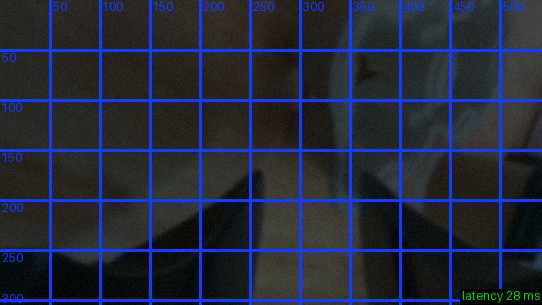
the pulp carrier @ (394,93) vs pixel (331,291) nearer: pulp carrier @ (394,93)
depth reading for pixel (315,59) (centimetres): 15
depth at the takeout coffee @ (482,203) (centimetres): 30
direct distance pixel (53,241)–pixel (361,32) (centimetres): 12
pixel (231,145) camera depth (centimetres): 17
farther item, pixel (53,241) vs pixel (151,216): pixel (151,216)
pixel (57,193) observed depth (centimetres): 13
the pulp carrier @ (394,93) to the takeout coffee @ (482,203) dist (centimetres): 15
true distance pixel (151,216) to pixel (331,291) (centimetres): 18
